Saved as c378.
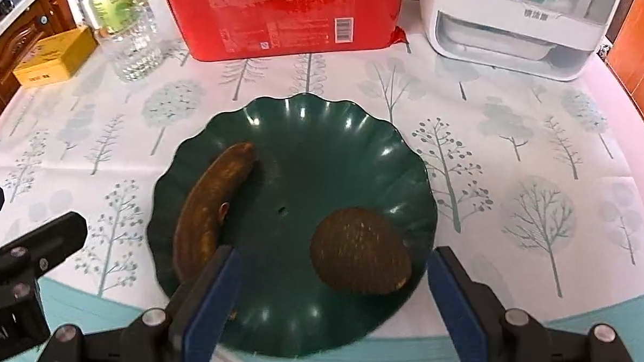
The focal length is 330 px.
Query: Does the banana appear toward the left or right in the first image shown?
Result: Left
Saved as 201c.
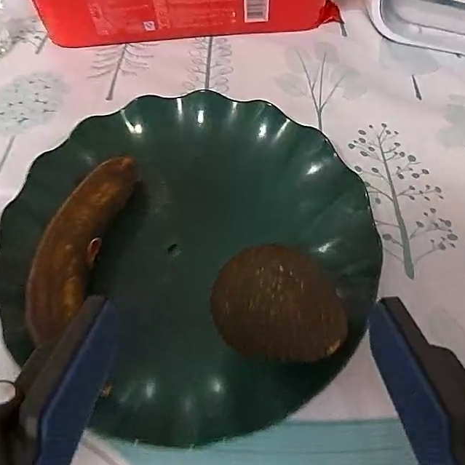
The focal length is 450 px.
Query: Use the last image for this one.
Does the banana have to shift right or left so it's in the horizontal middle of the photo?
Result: Right
